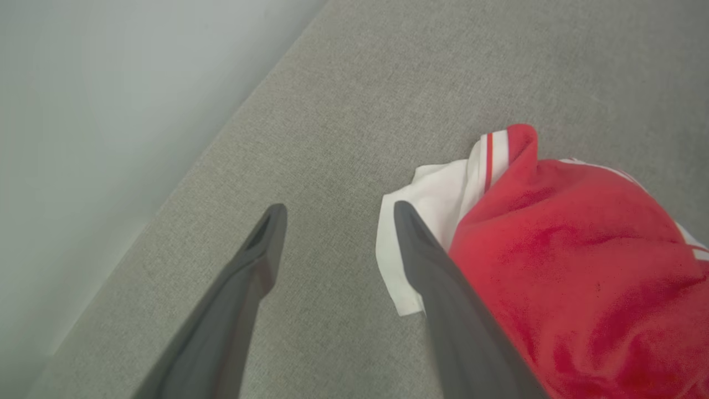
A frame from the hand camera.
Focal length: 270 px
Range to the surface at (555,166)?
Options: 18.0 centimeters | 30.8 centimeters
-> 18.0 centimeters
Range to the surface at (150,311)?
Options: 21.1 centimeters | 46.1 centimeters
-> 21.1 centimeters
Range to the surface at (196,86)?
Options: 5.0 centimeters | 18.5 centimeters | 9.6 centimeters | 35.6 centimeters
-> 35.6 centimeters
